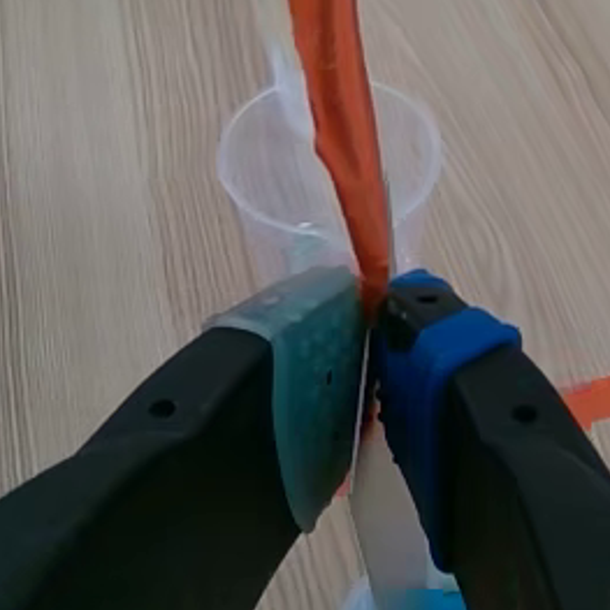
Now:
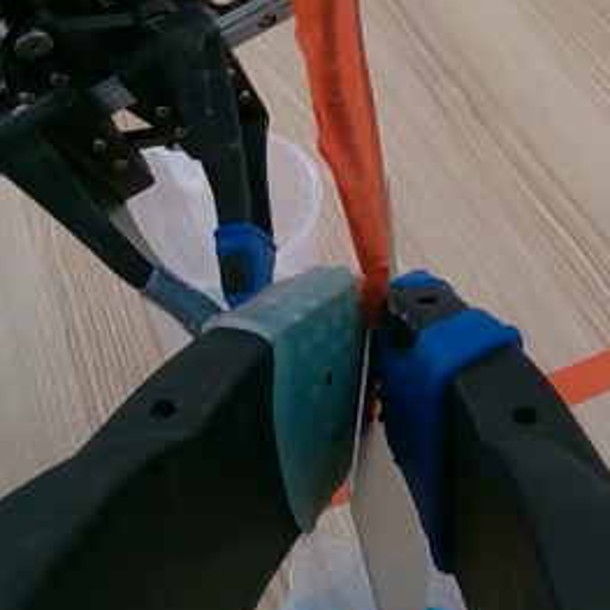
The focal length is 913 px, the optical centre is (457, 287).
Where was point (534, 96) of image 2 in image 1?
out of view
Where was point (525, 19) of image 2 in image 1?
out of view
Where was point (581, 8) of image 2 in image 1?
out of view
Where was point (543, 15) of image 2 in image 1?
out of view
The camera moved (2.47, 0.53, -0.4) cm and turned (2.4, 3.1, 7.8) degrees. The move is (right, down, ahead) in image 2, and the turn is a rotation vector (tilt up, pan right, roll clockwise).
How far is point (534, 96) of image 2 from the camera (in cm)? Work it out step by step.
Match in image 1: out of view, so can't triangulate
Depth by eye ≈ 55.8 cm
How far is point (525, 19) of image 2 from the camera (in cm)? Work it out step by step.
Match in image 1: out of view, so can't triangulate
Depth by eye ≈ 60.3 cm
